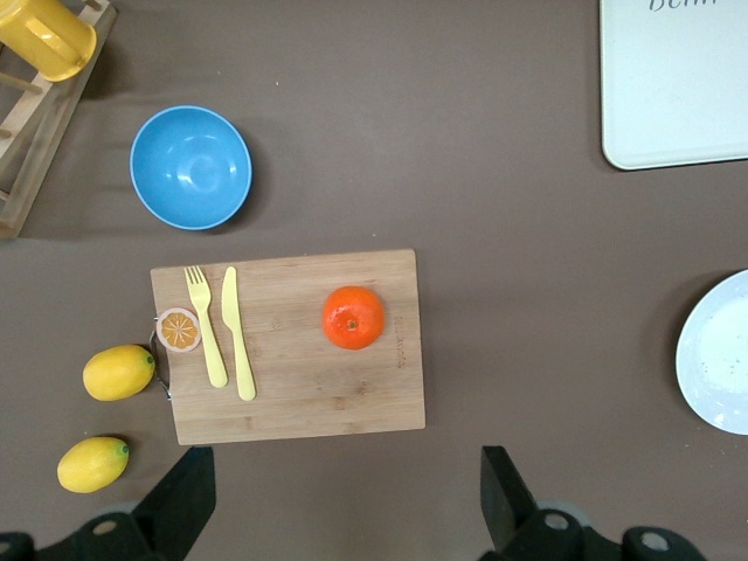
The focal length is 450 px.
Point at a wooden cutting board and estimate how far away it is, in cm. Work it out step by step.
Position in the image: (318, 388)
Edges: (167, 356), (420, 338)
Span in the image = √((420 − 167)² + (356 − 338)²) = 254 px
Physical span ≈ 32.4 cm
Distance from the camera = focal length × physical span ÷ span in the image = 450 × 32.4 ÷ 254 = 57.4 cm
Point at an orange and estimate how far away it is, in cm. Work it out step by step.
Position in the image: (354, 310)
Edges: (353, 286), (353, 348)
Span in the image = 348 − 286 = 62 px
Physical span ≈ 7.2 cm
Distance from the camera = focal length × physical span ÷ span in the image = 450 × 7.2 ÷ 62 = 52.3 cm
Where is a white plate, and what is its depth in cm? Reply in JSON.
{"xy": [713, 344], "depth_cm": 58.8}
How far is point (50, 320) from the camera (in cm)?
58.3
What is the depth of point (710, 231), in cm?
56.8
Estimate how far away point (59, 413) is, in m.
0.603
